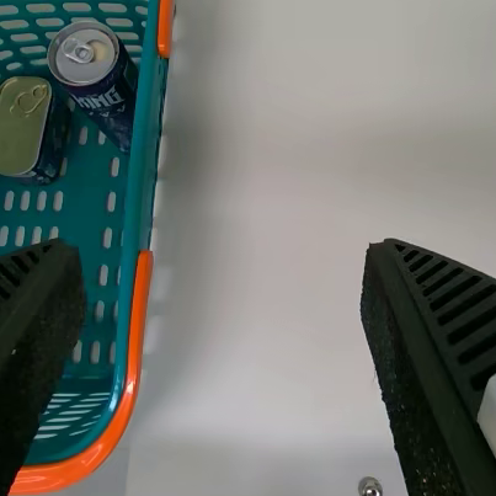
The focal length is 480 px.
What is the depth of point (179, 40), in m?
0.369
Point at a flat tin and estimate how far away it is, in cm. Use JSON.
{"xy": [19, 128], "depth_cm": 45.7}
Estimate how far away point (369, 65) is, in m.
0.354
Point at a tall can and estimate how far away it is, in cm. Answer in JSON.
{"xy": [90, 56], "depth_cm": 35.3}
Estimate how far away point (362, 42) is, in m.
0.359
